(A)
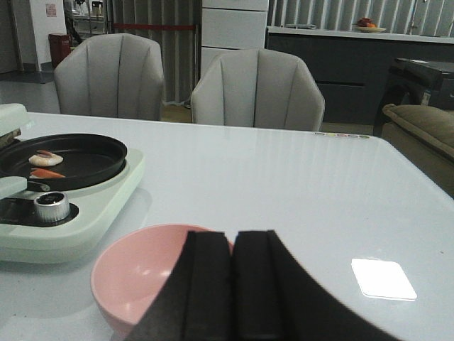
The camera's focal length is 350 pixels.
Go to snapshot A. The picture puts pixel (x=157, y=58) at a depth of 153.9 centimeters.
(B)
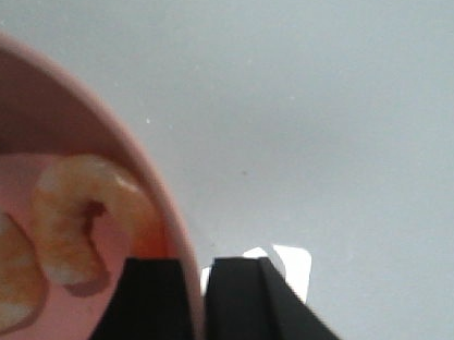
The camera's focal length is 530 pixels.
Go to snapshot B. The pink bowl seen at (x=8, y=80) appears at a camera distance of 13.5 centimeters.
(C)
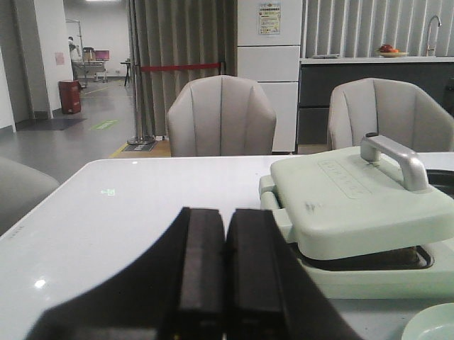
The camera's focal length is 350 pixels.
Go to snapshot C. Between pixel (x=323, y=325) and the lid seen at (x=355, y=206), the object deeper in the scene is the lid seen at (x=355, y=206).
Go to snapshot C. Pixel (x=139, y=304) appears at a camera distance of 6.5 centimeters.
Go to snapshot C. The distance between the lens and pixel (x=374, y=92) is 140.8 centimeters.
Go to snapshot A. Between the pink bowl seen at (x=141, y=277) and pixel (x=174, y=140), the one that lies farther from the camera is pixel (x=174, y=140).
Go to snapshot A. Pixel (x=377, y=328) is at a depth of 6.7 centimeters.
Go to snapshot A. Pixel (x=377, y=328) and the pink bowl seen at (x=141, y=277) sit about 30.6 centimeters from each other.
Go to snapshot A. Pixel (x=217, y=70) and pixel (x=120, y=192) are 94.5 centimeters apart.
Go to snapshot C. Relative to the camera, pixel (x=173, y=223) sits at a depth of 10.4 centimeters.
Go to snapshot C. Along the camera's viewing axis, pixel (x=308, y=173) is 49.4 centimeters out.
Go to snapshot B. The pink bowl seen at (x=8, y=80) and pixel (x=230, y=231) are 8.7 centimeters apart.
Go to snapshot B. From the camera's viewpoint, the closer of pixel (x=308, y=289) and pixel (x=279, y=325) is pixel (x=279, y=325).
